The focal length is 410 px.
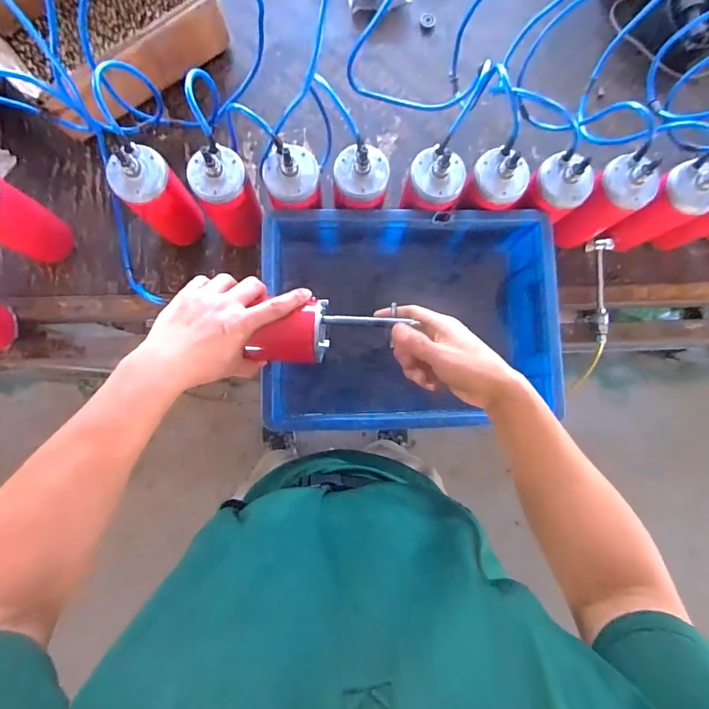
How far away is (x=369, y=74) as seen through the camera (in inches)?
28.24

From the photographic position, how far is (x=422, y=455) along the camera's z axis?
140.3 cm

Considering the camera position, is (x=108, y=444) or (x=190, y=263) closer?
(x=108, y=444)

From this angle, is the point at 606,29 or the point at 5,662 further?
the point at 606,29

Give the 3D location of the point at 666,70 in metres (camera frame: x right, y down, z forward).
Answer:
(0.539, -0.490, 0.706)

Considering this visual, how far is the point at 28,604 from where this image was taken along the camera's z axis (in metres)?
0.306

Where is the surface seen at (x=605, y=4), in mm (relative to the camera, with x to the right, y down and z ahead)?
(459, -640, 747)

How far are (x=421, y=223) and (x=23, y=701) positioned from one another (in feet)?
1.896

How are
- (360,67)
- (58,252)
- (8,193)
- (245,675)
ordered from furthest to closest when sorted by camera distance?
(360,67) → (58,252) → (8,193) → (245,675)

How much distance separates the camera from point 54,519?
0.322 meters

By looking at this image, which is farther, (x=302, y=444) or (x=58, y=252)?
(x=302, y=444)

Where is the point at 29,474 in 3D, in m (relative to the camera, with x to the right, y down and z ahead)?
(-0.260, 0.096, 0.327)

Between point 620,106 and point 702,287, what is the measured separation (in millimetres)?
370

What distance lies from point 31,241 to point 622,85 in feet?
3.291

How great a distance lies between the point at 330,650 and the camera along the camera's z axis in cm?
23.7

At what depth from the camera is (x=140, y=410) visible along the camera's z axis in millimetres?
376

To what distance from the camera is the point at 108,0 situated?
2.274 feet

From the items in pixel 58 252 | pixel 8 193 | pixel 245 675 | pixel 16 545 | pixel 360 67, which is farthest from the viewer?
pixel 360 67

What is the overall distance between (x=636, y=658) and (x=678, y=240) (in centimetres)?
68.3

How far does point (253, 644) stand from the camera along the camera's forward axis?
248 mm

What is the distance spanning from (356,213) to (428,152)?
12.0cm

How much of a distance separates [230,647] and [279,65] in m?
0.841

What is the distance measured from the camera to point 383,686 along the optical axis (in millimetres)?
214
